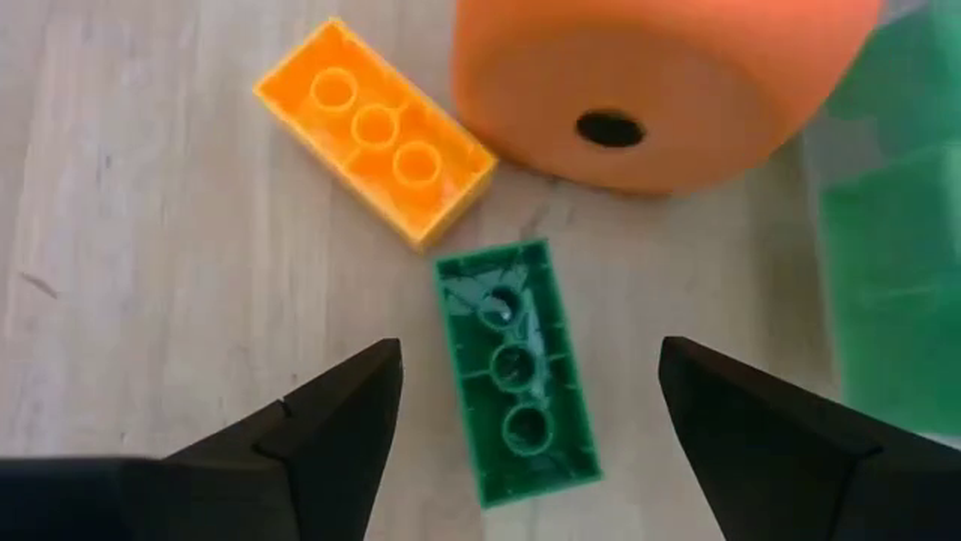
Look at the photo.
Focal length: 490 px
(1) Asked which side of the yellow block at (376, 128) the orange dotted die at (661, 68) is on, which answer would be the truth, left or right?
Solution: right
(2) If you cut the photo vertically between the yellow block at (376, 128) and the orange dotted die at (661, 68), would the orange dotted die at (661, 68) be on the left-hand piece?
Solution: no
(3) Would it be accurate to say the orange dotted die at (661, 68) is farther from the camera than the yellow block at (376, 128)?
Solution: no
